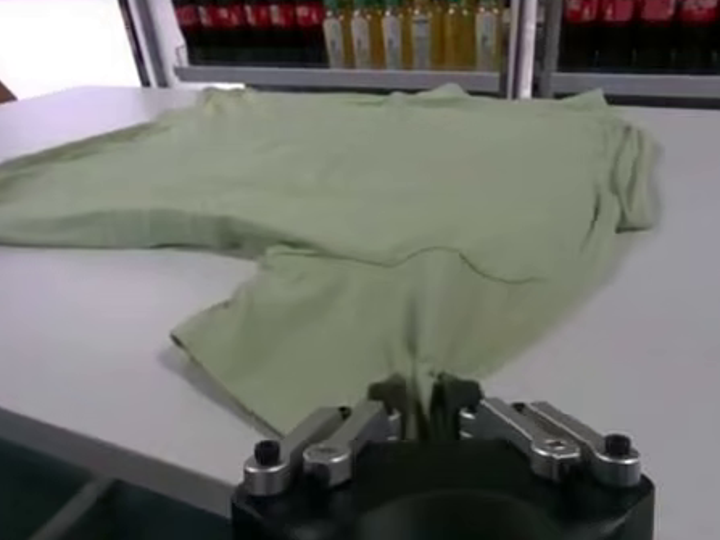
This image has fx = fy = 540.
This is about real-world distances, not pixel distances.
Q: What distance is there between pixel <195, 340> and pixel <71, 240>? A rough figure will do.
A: Approximately 21 cm.
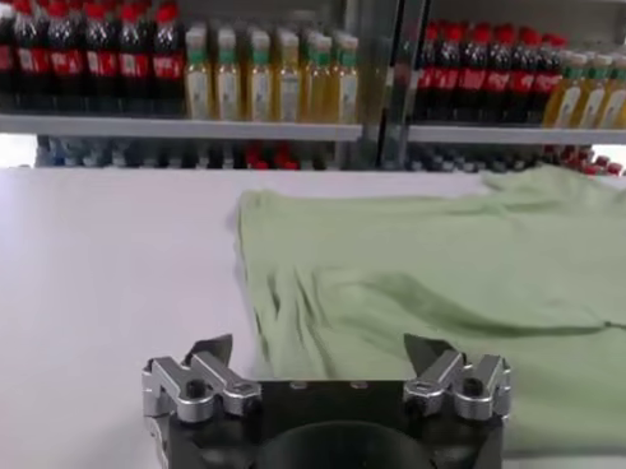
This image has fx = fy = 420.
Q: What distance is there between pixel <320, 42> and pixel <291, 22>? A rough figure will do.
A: Approximately 29 cm.
